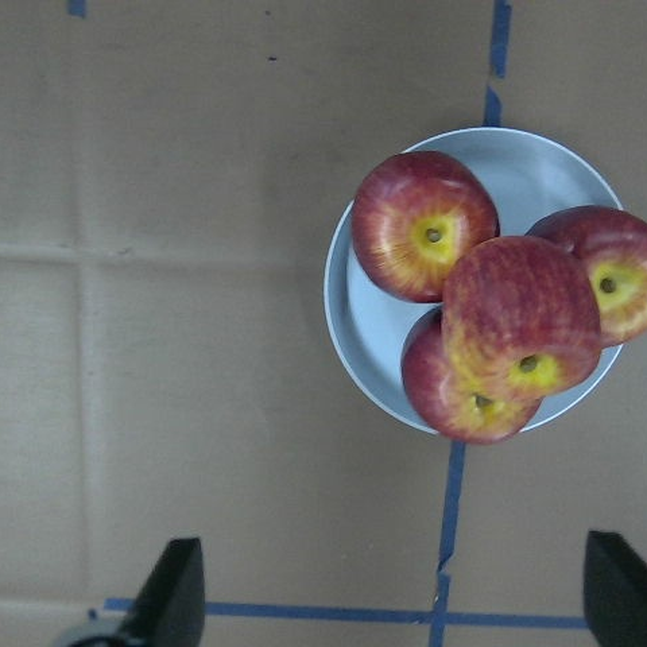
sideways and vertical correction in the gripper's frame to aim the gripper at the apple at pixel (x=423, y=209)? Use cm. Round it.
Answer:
right: 2 centimetres / up: 10 centimetres
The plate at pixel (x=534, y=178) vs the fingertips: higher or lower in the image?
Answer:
higher
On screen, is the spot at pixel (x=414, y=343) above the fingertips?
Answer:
yes
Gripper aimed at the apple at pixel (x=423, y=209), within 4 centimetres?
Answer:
no
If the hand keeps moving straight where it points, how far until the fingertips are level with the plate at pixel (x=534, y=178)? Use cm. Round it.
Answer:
~22 centimetres
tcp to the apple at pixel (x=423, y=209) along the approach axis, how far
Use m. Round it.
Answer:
~0.15 metres
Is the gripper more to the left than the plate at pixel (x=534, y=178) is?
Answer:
yes
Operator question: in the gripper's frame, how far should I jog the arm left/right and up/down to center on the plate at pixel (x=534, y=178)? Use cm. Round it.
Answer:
right: 10 centimetres / up: 12 centimetres
